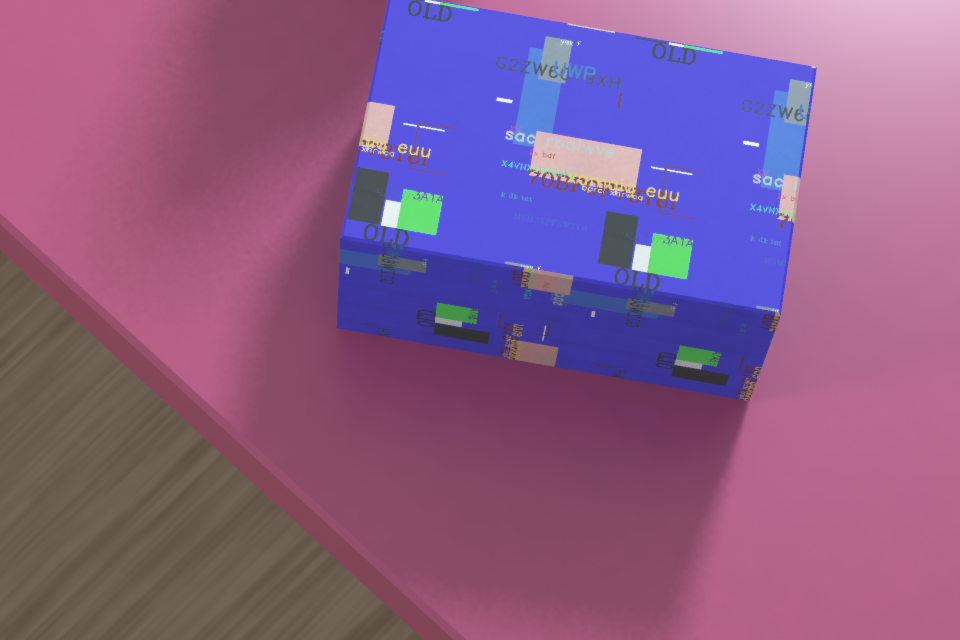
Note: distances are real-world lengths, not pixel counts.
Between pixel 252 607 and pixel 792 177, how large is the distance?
974mm

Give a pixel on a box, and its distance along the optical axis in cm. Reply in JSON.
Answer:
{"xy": [574, 197], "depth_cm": 92.9}

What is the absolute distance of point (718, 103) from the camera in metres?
0.942

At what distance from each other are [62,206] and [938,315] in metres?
0.259

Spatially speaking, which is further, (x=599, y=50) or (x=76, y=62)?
(x=76, y=62)

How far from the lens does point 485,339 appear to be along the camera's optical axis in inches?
38.29

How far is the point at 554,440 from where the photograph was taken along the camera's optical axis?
976mm

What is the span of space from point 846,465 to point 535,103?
0.141 metres

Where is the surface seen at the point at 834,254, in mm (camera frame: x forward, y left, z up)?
(1002, -105, 19)

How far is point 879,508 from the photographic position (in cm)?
97.3

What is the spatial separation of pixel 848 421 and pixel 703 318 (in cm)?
7.5

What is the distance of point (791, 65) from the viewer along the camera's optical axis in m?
0.948

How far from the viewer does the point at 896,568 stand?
0.967 m

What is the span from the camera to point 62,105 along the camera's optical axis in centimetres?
100.6

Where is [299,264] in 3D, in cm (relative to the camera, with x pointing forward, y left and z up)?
(99.2, 5.3, 1.6)

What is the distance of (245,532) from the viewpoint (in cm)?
188.1

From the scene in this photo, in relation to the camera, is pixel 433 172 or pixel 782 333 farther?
pixel 782 333

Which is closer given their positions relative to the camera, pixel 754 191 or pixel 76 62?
pixel 754 191
